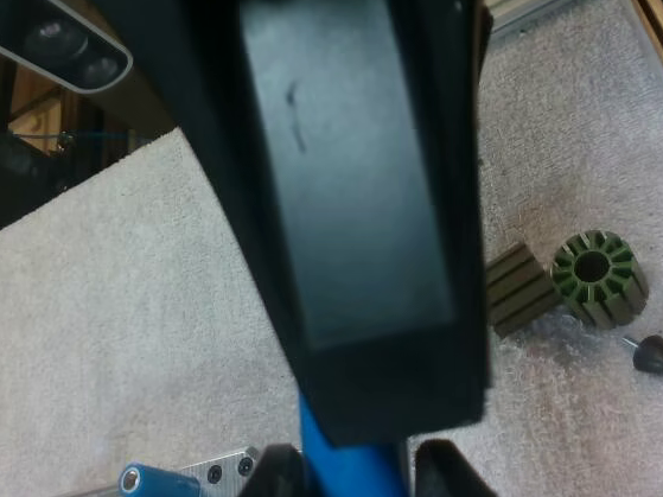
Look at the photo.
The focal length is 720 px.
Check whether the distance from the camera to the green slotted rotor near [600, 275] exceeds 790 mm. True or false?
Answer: False.
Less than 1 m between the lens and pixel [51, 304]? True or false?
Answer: True.
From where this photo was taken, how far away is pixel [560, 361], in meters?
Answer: 0.393 m, roughly.
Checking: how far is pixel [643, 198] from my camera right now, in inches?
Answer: Its depth is about 16.0 in.
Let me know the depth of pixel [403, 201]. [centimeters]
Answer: Roughly 9.0 cm.
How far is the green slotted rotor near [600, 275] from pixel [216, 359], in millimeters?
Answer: 276 mm or so.
